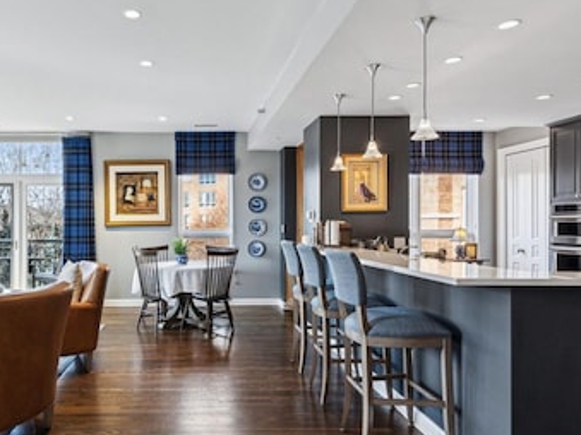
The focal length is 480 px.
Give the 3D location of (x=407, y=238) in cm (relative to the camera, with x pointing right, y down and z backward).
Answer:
(109, 22, -505)

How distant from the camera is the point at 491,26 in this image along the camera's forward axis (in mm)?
2908

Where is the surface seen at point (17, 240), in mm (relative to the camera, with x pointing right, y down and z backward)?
(-4032, 340, -6552)

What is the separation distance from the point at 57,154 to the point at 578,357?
6589 mm

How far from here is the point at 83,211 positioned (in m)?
6.50

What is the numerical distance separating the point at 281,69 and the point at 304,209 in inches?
88.2

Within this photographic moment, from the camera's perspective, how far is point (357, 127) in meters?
5.03

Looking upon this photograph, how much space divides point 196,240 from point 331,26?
186 inches

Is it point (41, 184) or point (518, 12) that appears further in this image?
point (41, 184)

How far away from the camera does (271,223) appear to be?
7187 millimetres

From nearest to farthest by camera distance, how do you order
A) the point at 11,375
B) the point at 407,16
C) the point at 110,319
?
the point at 11,375, the point at 407,16, the point at 110,319

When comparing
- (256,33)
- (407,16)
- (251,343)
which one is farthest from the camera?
(251,343)

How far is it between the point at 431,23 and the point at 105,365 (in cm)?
344

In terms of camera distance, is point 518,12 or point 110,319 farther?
point 110,319

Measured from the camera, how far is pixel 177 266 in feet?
17.2

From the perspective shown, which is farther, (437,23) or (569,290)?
(437,23)

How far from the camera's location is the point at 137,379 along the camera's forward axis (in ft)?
11.7

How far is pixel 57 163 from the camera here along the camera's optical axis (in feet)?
22.0

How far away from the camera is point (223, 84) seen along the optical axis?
4.65 m

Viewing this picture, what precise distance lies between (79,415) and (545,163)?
6032 mm

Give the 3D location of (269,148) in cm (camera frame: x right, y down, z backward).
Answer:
(-34, -97, -690)

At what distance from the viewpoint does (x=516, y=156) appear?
6.98 metres

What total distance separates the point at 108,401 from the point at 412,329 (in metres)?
2.02
